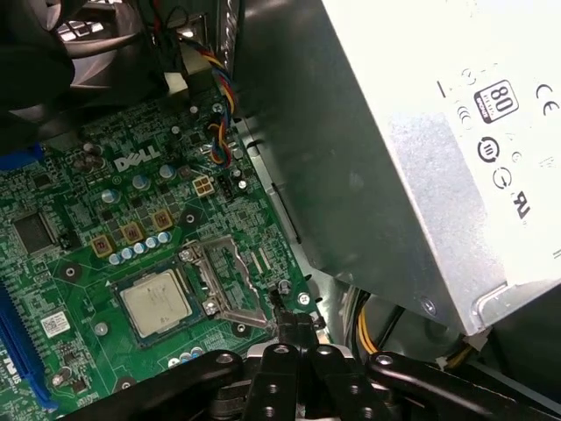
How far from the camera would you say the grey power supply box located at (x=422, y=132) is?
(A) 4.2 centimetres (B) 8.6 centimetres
B
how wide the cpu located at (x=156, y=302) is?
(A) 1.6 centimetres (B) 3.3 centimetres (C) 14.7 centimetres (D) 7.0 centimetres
B
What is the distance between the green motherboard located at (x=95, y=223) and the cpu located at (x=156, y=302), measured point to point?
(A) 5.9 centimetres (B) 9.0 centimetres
A
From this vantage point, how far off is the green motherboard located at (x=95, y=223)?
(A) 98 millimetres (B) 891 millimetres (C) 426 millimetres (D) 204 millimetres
D
